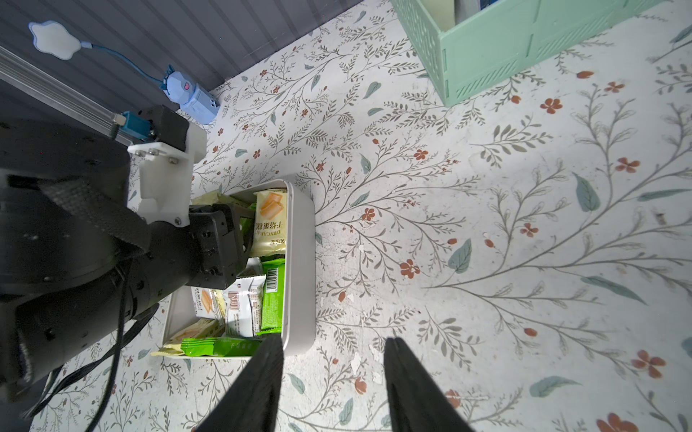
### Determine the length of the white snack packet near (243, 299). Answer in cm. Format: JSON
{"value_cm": 6.4}

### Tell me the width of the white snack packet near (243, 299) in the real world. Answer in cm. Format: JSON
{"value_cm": 3.8}

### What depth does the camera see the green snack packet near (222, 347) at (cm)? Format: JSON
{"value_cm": 24.6}

